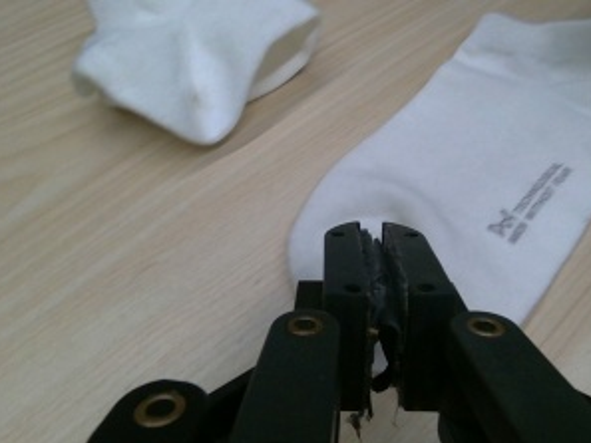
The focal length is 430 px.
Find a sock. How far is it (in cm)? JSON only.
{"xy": [490, 163], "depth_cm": 16.4}
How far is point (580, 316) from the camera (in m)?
0.13
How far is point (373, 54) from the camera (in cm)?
19.6
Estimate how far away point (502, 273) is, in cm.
14.0
